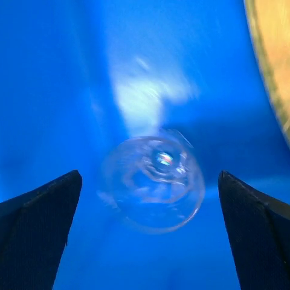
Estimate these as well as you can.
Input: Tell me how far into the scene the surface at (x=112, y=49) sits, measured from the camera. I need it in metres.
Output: 0.257 metres
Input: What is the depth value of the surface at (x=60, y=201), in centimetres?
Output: 12.4 centimetres
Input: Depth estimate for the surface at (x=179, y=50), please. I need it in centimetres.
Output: 24.2 centimetres
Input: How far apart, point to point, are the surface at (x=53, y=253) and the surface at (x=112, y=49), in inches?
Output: 8.3 inches
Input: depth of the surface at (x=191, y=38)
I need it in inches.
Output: 9.3 inches
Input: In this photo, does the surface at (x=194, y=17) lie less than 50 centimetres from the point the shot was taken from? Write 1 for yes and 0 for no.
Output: 1
